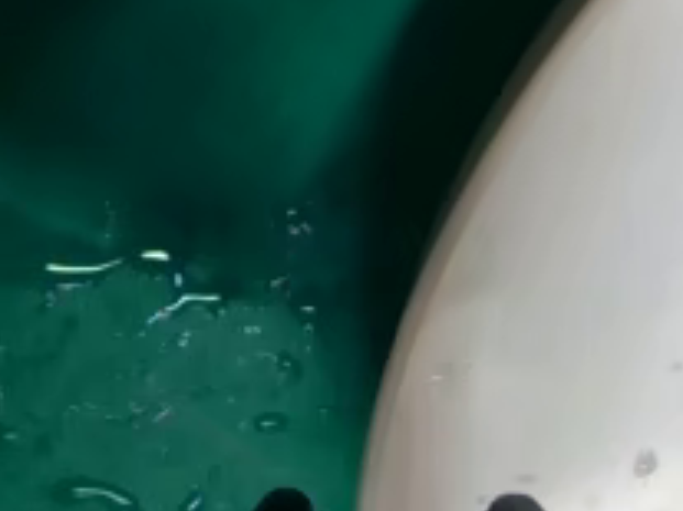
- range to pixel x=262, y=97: 100 millimetres.
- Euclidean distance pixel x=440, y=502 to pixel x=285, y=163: 44 millimetres.
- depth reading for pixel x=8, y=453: 118 millimetres.
